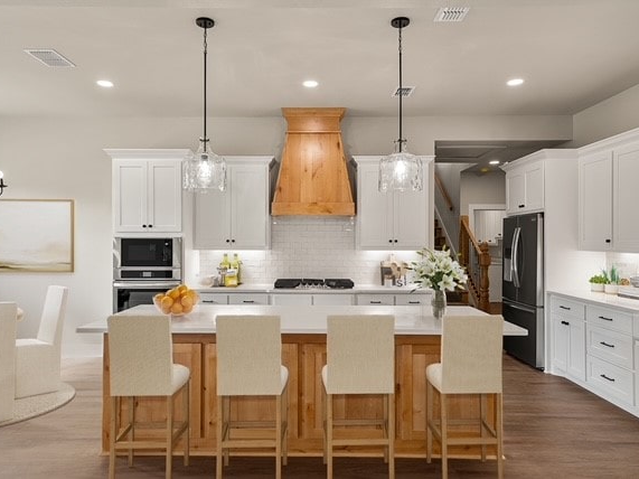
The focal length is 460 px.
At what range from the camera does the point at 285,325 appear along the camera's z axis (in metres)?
3.02

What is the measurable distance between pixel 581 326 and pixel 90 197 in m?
5.85

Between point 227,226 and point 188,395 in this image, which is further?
point 227,226

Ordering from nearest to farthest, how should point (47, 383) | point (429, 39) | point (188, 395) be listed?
1. point (188, 395)
2. point (429, 39)
3. point (47, 383)

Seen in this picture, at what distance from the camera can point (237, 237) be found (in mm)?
5446

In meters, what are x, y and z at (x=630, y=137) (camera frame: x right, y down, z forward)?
(2.85, -0.94, 4.32)

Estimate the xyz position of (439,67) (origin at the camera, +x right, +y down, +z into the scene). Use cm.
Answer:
(109, -157, 424)

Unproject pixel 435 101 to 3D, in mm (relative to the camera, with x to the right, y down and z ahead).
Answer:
(1312, -1561, 5254)

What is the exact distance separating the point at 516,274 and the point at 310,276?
2506 mm

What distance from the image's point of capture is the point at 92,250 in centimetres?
587

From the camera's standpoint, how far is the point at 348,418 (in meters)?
3.08

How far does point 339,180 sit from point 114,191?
257 cm

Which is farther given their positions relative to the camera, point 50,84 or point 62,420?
point 50,84

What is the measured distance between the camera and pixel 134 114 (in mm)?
5758

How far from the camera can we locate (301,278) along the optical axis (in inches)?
230

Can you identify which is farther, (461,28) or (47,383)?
(47,383)

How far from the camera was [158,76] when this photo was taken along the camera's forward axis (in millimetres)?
4414

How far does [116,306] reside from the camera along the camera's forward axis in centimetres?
505

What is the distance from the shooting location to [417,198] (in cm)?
549

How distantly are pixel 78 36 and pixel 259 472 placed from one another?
11.3ft

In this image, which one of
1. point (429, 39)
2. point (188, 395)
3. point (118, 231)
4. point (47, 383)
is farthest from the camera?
point (118, 231)

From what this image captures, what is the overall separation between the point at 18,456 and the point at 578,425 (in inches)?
165

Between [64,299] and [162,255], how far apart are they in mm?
1117
